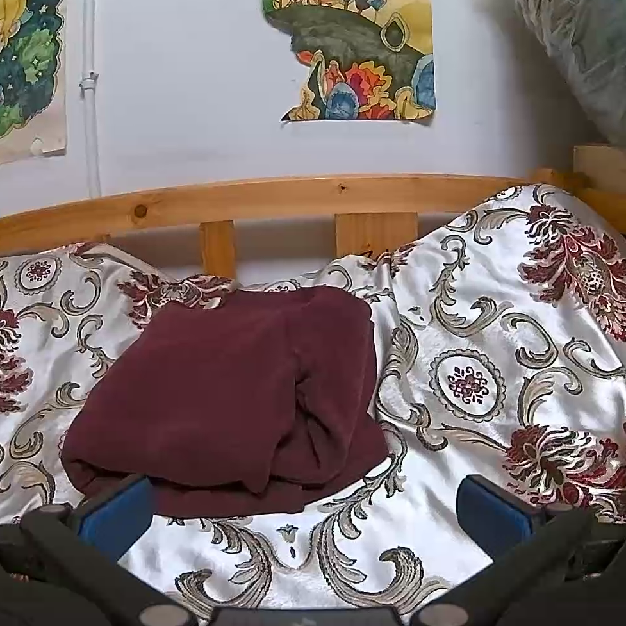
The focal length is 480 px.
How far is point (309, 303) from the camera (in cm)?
43.6
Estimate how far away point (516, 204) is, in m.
0.510
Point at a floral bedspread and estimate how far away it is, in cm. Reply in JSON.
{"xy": [543, 361], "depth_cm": 37.5}
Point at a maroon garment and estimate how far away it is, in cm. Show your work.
Position in the image: (241, 402)
Edge pixels: (78, 415), (372, 394)
Apparent span = √((372 − 78)² + (415 − 394)²) = 295 px
Actual span ≈ 22.8 cm
Distance from the camera = focal length × actual span ÷ apparent span = 480 × 22.8 ÷ 295 = 37.1 cm
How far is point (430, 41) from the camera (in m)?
0.585
